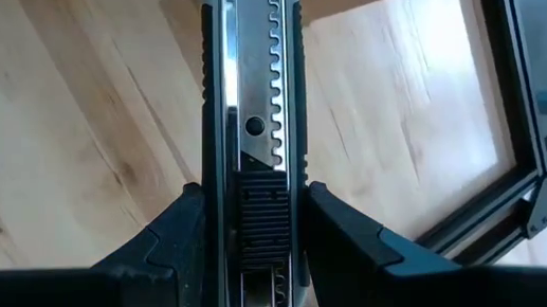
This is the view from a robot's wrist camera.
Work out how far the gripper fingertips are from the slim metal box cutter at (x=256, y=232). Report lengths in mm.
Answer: 18 millimeters.
